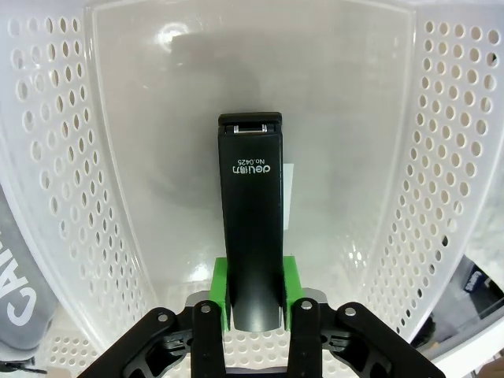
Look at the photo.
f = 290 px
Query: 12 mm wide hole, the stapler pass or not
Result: nope
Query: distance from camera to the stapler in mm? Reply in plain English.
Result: The stapler lies at roughly 135 mm from the camera.
